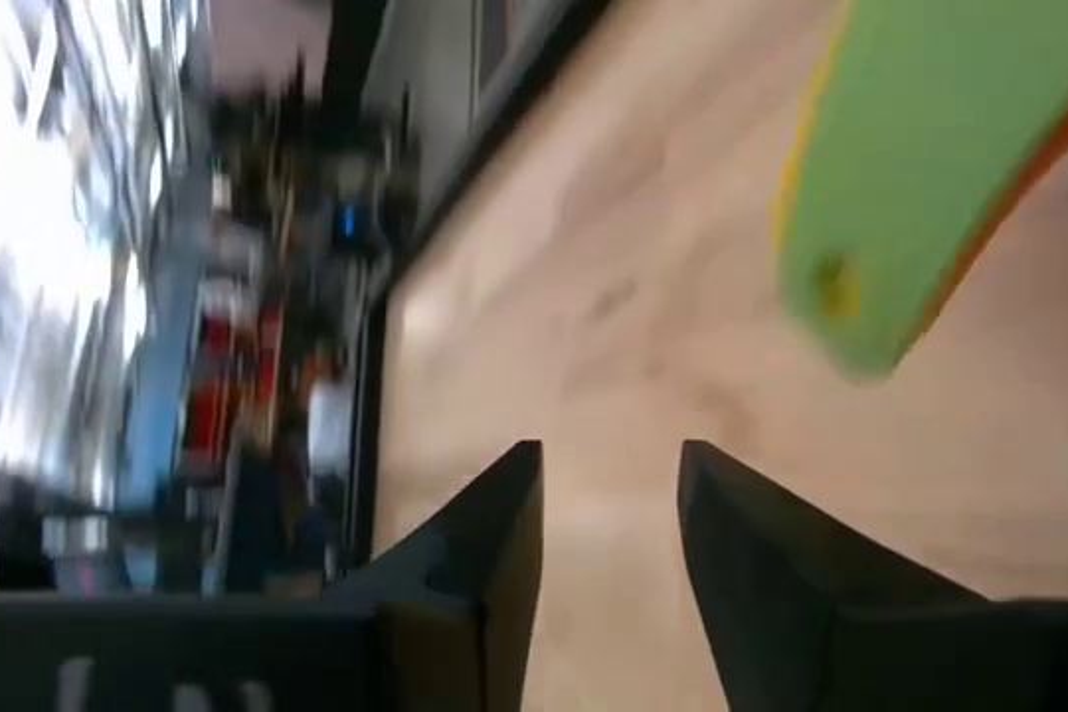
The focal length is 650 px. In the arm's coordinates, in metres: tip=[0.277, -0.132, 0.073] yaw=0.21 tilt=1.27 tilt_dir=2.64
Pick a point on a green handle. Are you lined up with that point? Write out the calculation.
Green handle: at (900, 188)
Where the gripper would land if it went straight down: (947, 492)
Offset right in the picture ≈ 0.047 m, ignoring height (the point only appears left of the landing spot because of the viewpoint)
Offset up in the picture ≈ 0.031 m
Picture right, in the arm's axes = (cos(yaw), sin(yaw)) = (cos(0.21), sin(0.21)) = (0.978, 0.208)
Picture up, in the arm's axes = (-sin(yaw), cos(yaw)) = (-0.208, 0.978)
Move = offset right · picture right + offset up · picture up = 0.047 · (0.978, 0.208) + 0.031 · (-0.208, 0.978) = (0.040, 0.040) m
New position = tip + move = (0.277, -0.132) + (0.040, 0.040) = (0.317, -0.092) m
Distance to move = √(0.040² + 0.040²) = 0.057 m
Lined up (within 0.02 m)? 0.057 ≥ 0.02, so no
